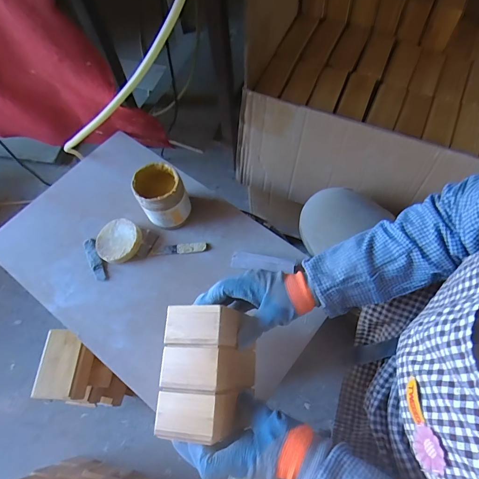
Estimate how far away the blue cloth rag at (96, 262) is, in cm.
60.1
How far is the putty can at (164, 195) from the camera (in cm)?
59.8
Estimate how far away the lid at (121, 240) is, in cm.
60.2
